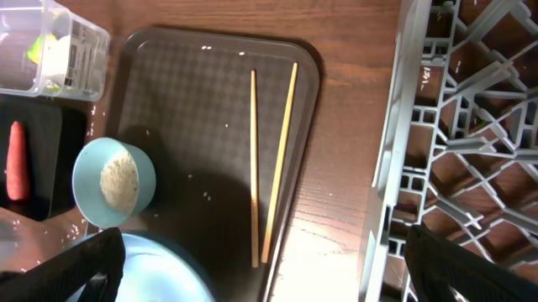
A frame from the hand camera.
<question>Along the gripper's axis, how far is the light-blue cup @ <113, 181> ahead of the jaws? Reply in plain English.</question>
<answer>Only counting the approach direction, the light-blue cup @ <113, 181> is forward of the fingertip plane by 27.2 cm.</answer>
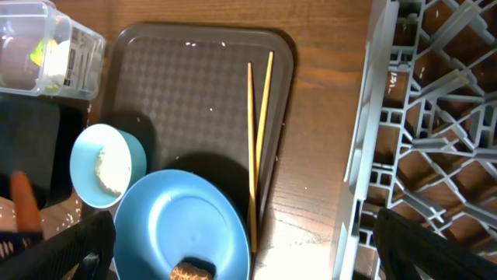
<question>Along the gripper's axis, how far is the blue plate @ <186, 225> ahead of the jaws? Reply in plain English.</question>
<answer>Only counting the approach direction, the blue plate @ <186, 225> is forward of the fingertip plane by 20.3 cm.</answer>
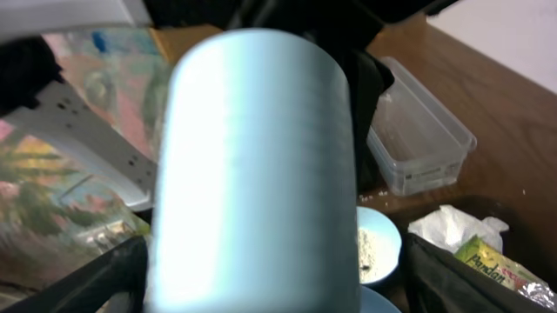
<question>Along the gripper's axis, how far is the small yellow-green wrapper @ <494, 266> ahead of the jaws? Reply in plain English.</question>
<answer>Only counting the approach direction, the small yellow-green wrapper @ <494, 266> is forward of the fingertip plane by 20.5 cm.</answer>
